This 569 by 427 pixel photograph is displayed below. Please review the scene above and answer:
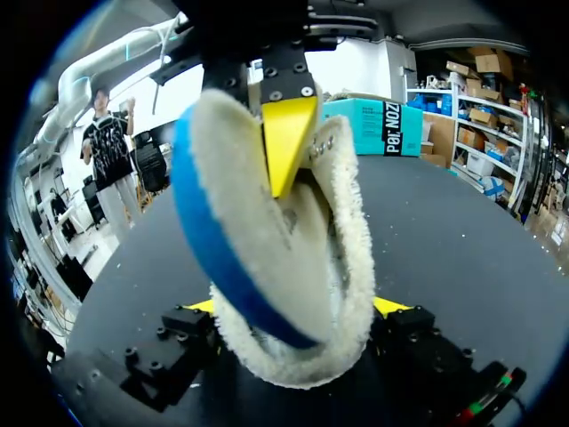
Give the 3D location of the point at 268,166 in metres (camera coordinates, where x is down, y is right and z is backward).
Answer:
(-0.020, -0.010, -0.060)

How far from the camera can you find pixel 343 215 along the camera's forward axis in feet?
0.280

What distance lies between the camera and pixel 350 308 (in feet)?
0.215

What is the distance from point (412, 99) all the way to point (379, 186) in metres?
3.573

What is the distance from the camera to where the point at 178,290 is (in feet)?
0.413

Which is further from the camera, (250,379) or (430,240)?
(430,240)

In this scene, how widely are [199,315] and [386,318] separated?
8.1 centimetres

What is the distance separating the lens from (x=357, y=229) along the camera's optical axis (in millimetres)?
81

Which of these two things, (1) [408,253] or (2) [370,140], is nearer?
(1) [408,253]

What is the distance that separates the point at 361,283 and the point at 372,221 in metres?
0.132

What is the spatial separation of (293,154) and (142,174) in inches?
103.14

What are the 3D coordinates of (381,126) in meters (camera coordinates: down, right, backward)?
(-0.247, 0.210, -0.378)

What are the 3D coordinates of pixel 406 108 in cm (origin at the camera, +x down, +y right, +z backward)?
(-30.8, 28.6, -34.8)

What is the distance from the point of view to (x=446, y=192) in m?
0.236

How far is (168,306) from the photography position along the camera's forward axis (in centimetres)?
11.2

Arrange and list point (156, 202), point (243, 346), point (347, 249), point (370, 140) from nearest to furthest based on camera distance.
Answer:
point (243, 346), point (347, 249), point (156, 202), point (370, 140)

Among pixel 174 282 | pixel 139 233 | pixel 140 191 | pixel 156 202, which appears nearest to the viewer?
pixel 174 282

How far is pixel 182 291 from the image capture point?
0.125 meters

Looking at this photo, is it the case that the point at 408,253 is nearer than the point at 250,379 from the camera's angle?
No

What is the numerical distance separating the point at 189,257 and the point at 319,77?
3.673 metres

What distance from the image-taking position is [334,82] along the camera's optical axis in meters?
2.630

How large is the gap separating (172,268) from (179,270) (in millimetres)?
11

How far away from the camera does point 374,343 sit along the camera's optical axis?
0.075m
